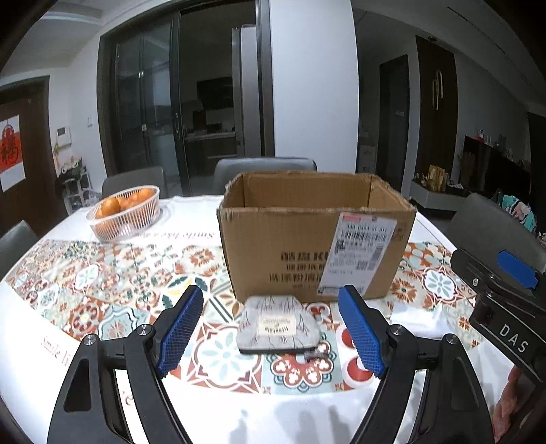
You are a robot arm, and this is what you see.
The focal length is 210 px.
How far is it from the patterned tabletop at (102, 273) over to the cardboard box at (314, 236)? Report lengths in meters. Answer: 0.439 meters
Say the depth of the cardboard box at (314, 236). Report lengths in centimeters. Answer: 22.6 centimeters
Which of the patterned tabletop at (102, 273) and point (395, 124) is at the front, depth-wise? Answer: The patterned tabletop at (102, 273)
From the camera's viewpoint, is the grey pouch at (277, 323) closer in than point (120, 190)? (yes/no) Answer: Yes
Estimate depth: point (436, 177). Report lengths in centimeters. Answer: 177.0 centimeters
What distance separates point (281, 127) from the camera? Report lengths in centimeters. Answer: 129.4 centimeters
